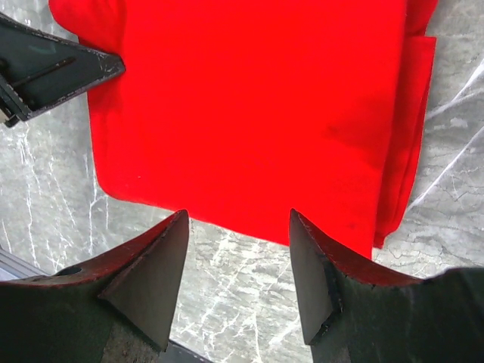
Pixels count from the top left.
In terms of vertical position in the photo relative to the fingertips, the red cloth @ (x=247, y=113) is further up.
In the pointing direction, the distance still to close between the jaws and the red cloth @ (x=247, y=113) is 0.091 meters.
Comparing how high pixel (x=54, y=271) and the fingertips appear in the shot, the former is lower.
